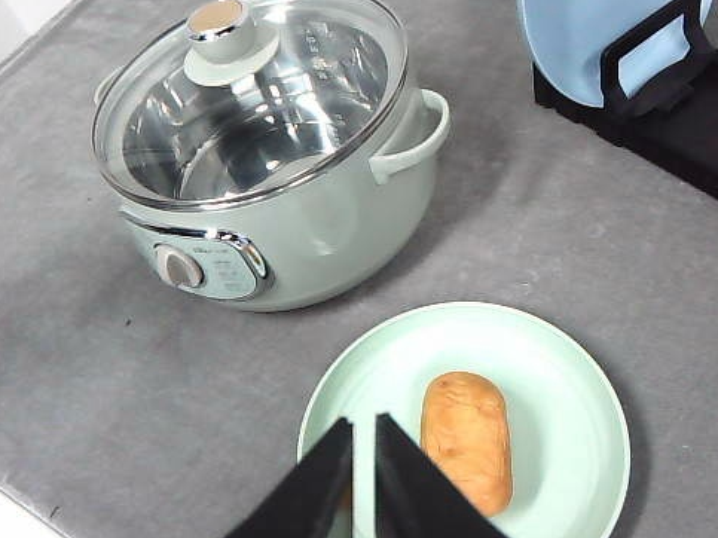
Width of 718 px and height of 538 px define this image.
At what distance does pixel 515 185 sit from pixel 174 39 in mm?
301

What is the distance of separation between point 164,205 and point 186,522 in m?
0.21

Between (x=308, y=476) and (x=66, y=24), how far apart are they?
988 millimetres

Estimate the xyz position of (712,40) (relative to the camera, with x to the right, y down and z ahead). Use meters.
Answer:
(0.312, -0.201, 0.597)

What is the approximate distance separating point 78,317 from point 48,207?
16.5cm

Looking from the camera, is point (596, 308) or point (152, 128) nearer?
point (596, 308)

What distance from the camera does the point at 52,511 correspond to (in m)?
0.47

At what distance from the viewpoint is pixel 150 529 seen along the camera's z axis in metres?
0.45

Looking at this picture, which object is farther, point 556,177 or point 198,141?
point 198,141

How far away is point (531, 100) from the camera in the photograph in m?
0.61

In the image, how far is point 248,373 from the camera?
505 mm

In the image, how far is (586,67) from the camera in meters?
0.55

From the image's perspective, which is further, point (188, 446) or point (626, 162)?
point (626, 162)

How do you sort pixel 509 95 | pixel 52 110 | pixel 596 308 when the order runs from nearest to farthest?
pixel 596 308
pixel 509 95
pixel 52 110

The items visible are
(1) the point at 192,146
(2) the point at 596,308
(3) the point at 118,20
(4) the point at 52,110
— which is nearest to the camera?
(2) the point at 596,308

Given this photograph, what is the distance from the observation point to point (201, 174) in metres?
0.58

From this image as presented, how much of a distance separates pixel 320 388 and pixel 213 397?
0.316 feet

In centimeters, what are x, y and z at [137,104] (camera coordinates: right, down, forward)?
(-17.7, -13.1, 54.2)

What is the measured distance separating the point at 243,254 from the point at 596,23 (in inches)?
13.50

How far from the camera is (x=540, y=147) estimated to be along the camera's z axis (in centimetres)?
57.2

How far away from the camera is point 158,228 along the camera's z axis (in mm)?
454

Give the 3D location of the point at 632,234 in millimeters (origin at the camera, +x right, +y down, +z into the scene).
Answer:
(201, -26, 496)

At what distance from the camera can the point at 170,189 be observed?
551mm
